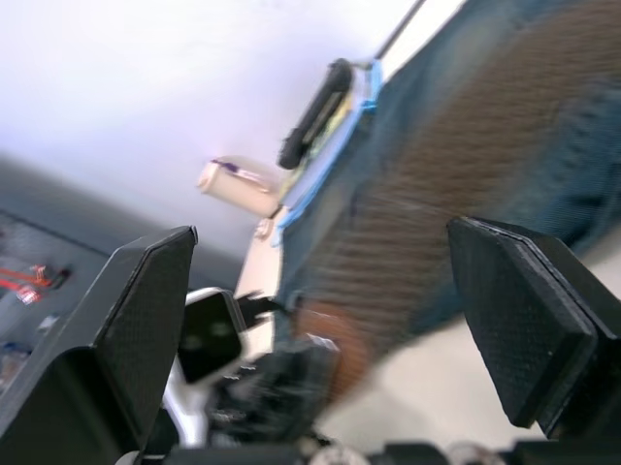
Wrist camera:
> The surface at (x=202, y=165) nearer to the lens than the surface at (x=513, y=421)? Return a boolean.
False
> So how far is the surface at (x=513, y=421) from the surface at (x=240, y=320)?
16.4 cm
> Could you work out the distance between the surface at (x=612, y=200) and the surface at (x=222, y=357)?
20.6 cm
> Tell me which of the surface at (x=222, y=357) and the surface at (x=524, y=320) is more distant from the lens.
The surface at (x=222, y=357)
